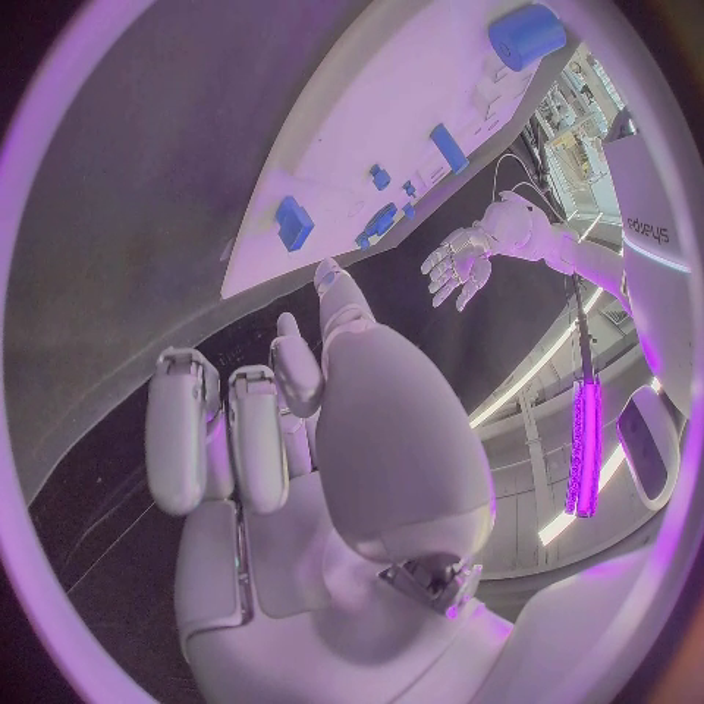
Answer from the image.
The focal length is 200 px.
I want to know how far the surface at (222, 288) is from the camera.
(1) 35.2cm
(2) 15.0cm
(3) 23.0cm
-> 2
I want to know how far the surface at (238, 198) is from the camera.
(1) 14.4cm
(2) 9.0cm
-> 2
I want to know how far the surface at (319, 172) is from the camera.
(1) 9.9cm
(2) 5.8cm
-> 1
